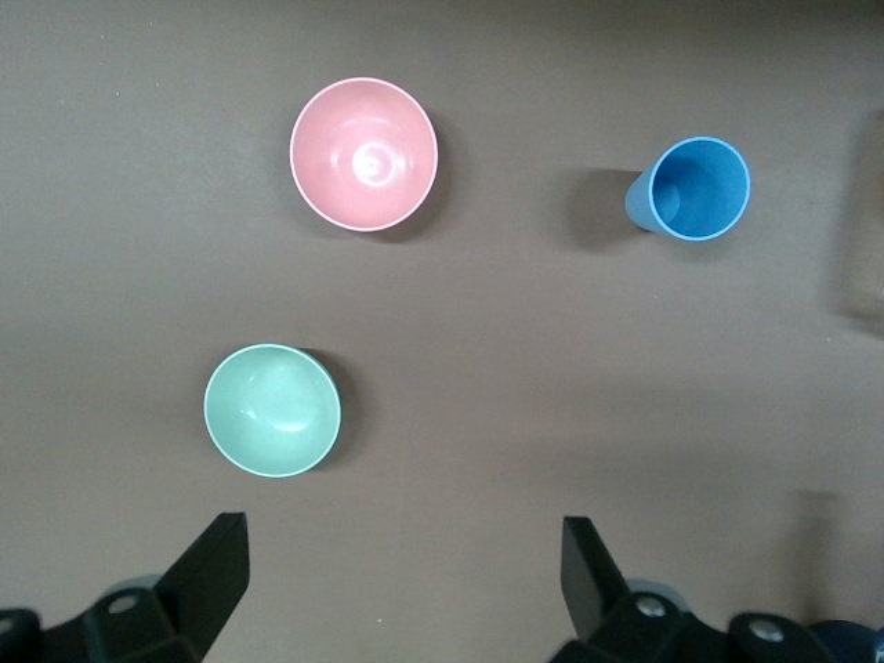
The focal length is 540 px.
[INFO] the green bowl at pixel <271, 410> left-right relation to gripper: left
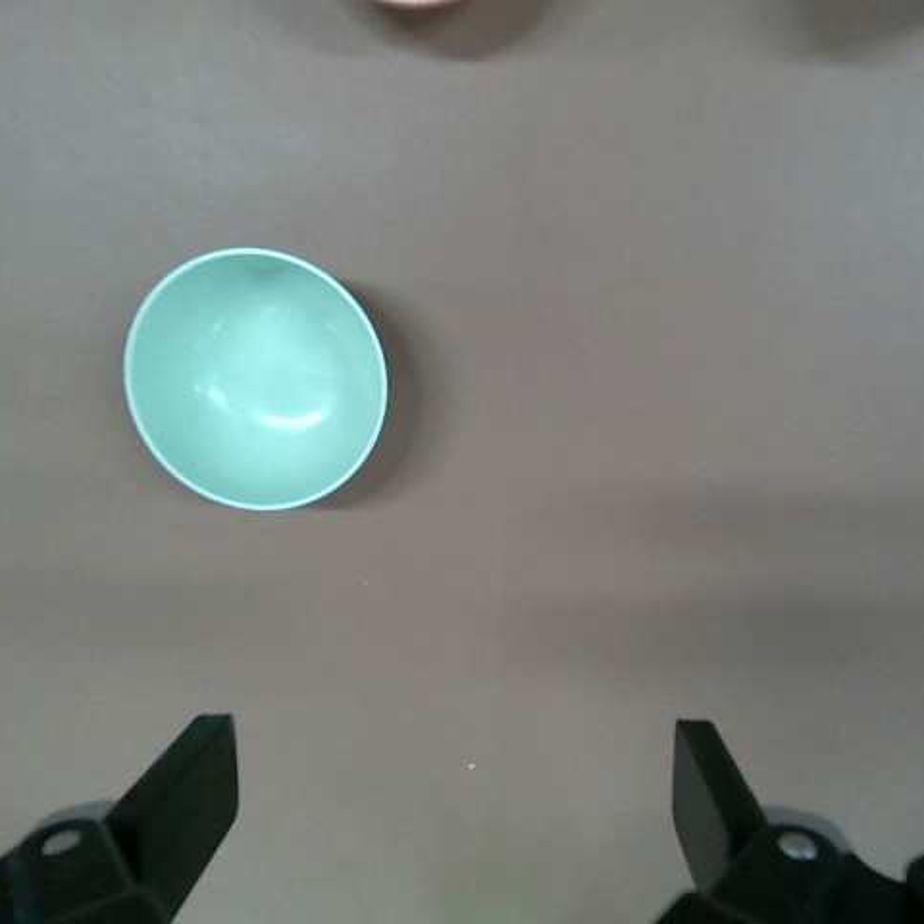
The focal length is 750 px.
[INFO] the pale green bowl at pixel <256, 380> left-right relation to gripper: left
